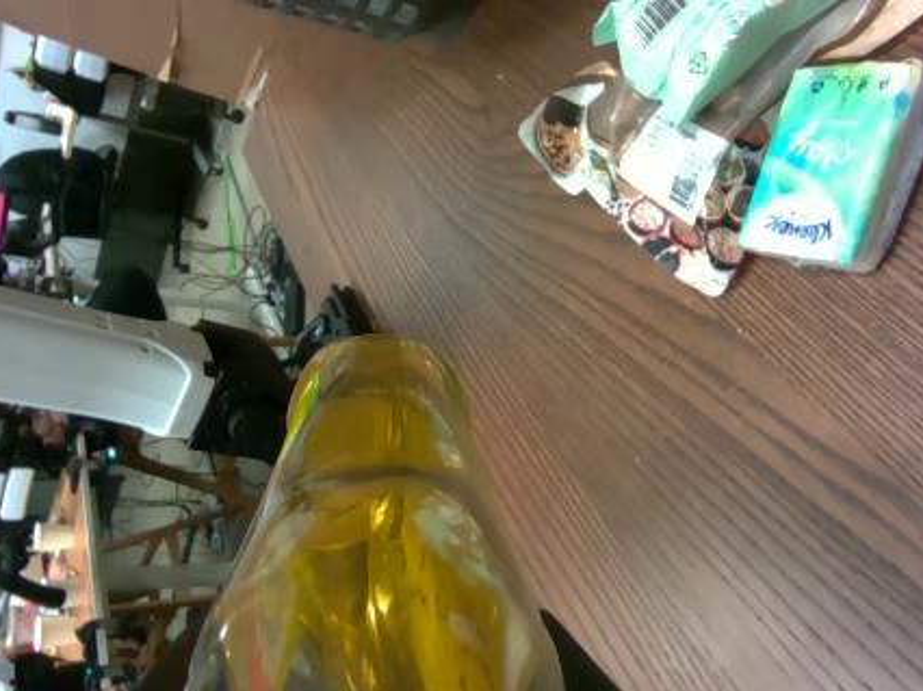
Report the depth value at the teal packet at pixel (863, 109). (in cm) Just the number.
26.0
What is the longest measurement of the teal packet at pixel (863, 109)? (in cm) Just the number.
7.5
